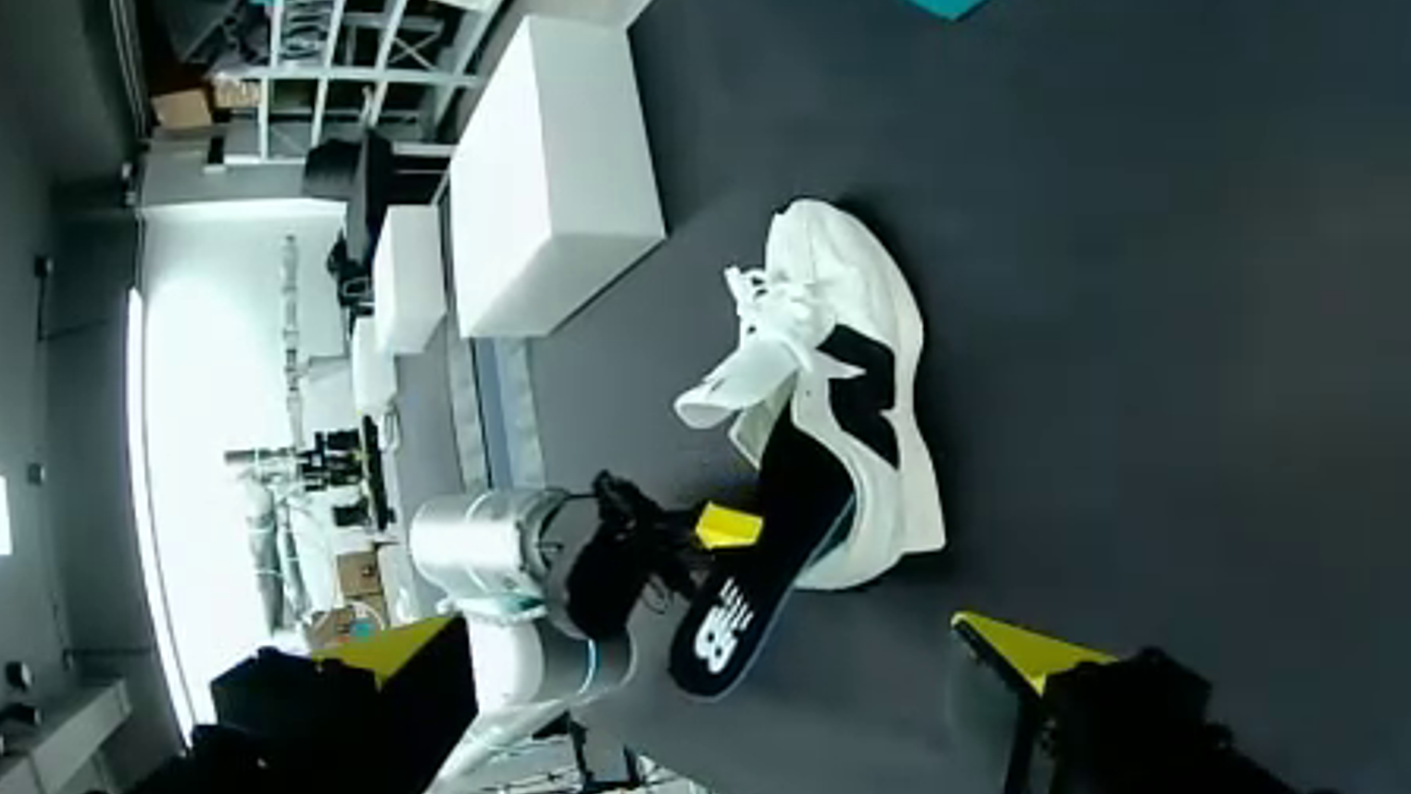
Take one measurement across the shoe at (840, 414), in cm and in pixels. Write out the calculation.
True size ≈ 25.5 cm
Edge pixels: (738, 269), (935, 550)
Size in pixels = √((935 − 738)² + (550 − 269)²) = 343 px
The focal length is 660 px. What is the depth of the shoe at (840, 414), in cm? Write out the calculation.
Distance from the camera = focal length × true size ÷ size in pixels = 660 × 25.5 ÷ 343 = 49.1 cm
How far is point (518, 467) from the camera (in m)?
1.19
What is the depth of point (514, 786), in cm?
195.1
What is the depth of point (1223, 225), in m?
0.28
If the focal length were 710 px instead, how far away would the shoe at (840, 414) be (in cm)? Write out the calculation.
Distance from the camera = focal length × true size ÷ size in pixels = 710 × 25.5 ÷ 343 = 52.8 cm
